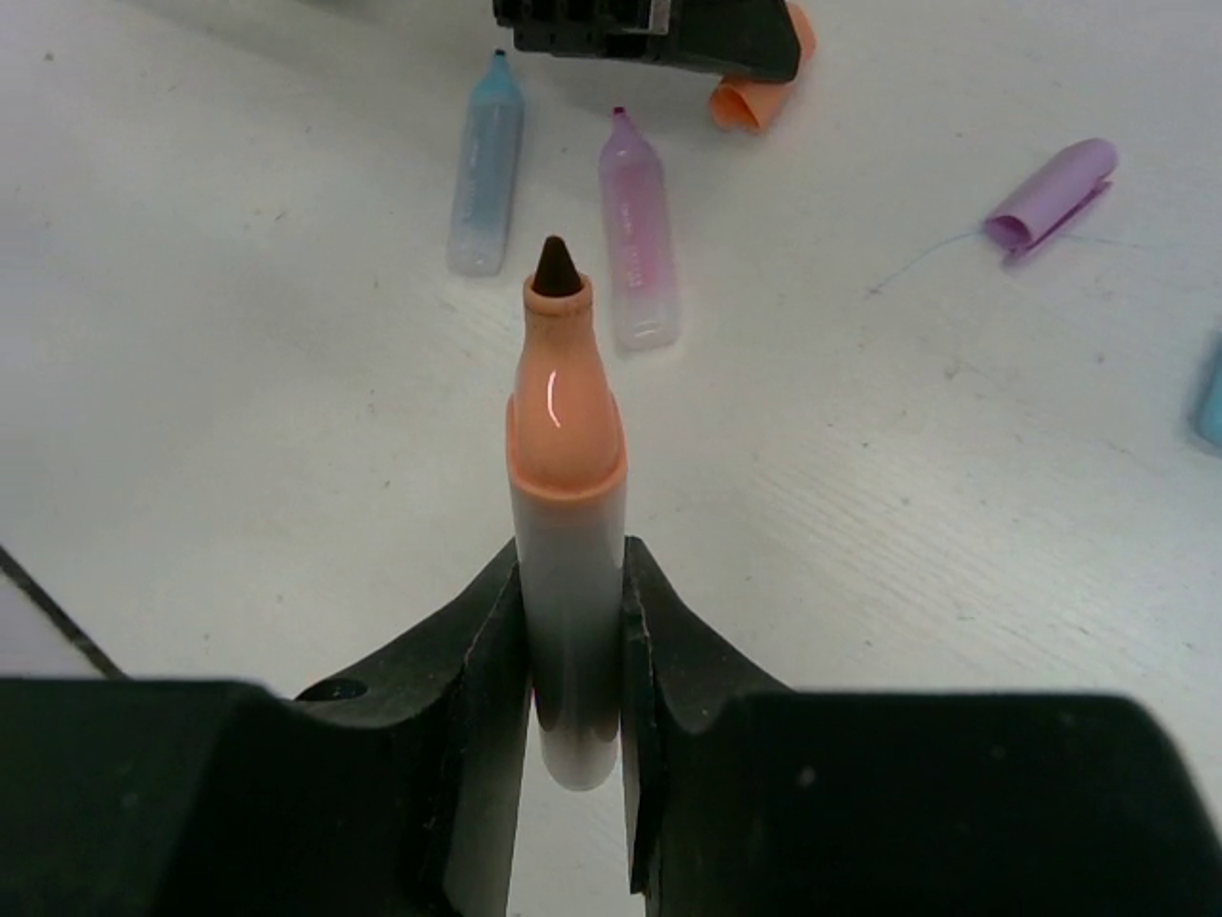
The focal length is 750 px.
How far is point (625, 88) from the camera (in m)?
0.315
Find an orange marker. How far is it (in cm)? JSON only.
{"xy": [739, 104], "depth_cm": 28.3}
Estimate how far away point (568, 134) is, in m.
0.318
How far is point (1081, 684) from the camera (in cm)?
23.4
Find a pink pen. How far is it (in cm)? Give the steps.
Pixel: (631, 167)
Edge pixels: (606, 230), (667, 225)
Span in the image = sqrt((667 - 606)^2 + (230 - 225)^2) = 61 px
True span ≈ 2.4 cm
Distance from the camera = focal length * true span / span in the image = 750 * 2.4 / 61 = 29.5 cm
